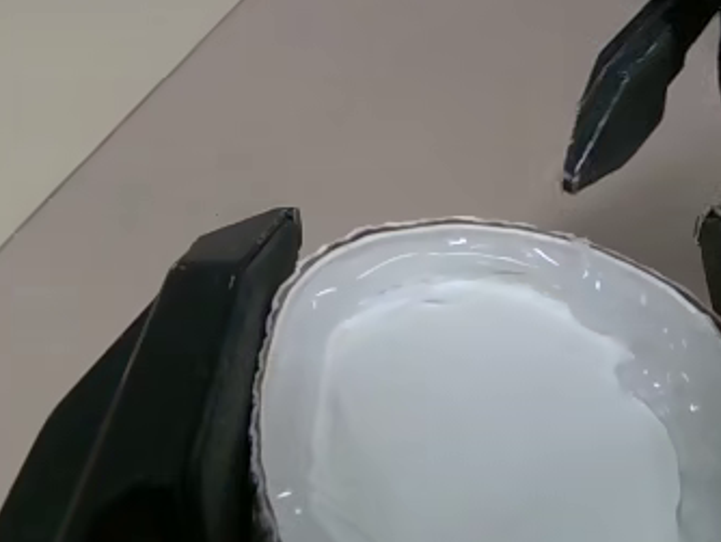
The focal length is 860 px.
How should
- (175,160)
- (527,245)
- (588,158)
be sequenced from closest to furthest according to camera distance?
(527,245)
(588,158)
(175,160)

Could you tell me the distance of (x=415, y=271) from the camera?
0.09 m

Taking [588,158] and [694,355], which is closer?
[694,355]

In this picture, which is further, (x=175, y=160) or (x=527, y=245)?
(x=175, y=160)

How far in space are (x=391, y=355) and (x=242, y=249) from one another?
0.058 feet

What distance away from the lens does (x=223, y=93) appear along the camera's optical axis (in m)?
0.44

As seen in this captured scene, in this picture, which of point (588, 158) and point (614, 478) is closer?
point (614, 478)

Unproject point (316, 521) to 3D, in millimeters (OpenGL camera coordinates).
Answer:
(-3, -20, -70)

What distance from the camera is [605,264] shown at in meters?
0.09

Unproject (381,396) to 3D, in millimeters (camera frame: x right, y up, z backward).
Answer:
(2, -11, -80)

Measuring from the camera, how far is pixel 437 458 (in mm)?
77

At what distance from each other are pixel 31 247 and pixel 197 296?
281 mm

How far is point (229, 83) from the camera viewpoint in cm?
44.6

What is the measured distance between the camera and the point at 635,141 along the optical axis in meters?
0.19

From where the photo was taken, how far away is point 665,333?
0.08m

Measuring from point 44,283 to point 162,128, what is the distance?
0.11 m

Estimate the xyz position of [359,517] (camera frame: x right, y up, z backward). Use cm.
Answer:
(0.0, -2.0, -7.1)

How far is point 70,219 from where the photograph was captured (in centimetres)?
34.9

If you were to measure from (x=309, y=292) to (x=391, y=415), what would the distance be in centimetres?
1.5

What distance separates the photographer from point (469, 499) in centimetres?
7.4

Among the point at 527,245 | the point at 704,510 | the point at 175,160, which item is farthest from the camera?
the point at 175,160
